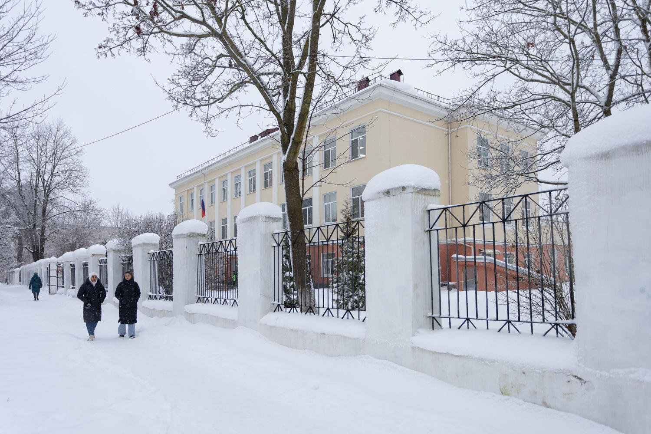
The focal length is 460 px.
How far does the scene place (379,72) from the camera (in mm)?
9141

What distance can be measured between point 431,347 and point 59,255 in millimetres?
46891

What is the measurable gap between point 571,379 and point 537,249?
2344mm

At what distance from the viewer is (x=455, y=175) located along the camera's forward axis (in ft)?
75.5

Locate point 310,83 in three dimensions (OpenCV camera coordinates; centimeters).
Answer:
(-29, -264, 905)

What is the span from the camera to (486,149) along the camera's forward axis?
34.7 ft

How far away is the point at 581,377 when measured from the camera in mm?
3664

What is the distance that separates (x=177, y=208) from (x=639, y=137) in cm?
4193

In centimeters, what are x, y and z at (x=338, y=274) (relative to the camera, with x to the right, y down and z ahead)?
(18, 80, 637)

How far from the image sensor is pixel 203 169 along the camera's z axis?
35625 mm

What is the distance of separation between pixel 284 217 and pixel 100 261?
11468 millimetres

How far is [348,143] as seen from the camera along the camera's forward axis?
22281 mm

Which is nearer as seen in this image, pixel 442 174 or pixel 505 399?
pixel 505 399

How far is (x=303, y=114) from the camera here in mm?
8875

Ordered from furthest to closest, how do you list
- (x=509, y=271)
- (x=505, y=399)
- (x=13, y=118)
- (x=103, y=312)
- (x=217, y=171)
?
1. (x=217, y=171)
2. (x=103, y=312)
3. (x=13, y=118)
4. (x=509, y=271)
5. (x=505, y=399)

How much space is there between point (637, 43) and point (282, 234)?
7.28 metres

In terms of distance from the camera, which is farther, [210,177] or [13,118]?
[210,177]

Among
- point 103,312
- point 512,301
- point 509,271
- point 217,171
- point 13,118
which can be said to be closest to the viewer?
point 512,301

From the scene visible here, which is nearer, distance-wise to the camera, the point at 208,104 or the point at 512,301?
the point at 512,301

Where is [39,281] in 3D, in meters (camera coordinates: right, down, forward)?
(-13.32, 3.00, 21.41)

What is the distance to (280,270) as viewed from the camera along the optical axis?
7.94 meters

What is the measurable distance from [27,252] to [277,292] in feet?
187

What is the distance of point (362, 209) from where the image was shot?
20578 millimetres
